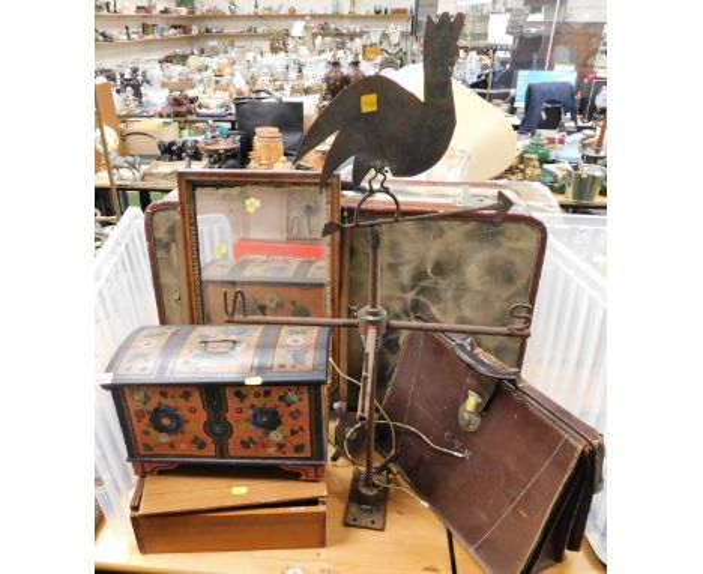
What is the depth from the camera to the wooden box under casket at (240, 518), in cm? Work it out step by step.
Edge pixels: (130, 514), (325, 508)
Actual size across the line of sight ≈ 35.5 cm
Size in the image = √((325 − 130)² + (514 − 508)²) = 195 px
Focal length ≈ 500 px
Distance from the camera = focal length × actual size / size in the image = 500 × 35.5 / 195 = 91.0 cm
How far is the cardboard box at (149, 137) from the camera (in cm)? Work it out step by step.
Edge pixels: (120, 136), (178, 136)
Actual size across the line of sight ≈ 31.8 cm
Size in the image = 178 − 120 = 58 px
Distance from the camera = focal length × actual size / size in the image = 500 × 31.8 / 58 = 274.1 cm
